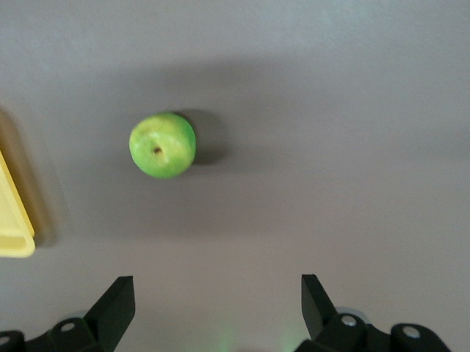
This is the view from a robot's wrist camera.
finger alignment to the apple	Left: 7 centimetres / up: 8 centimetres
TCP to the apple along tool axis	18 centimetres
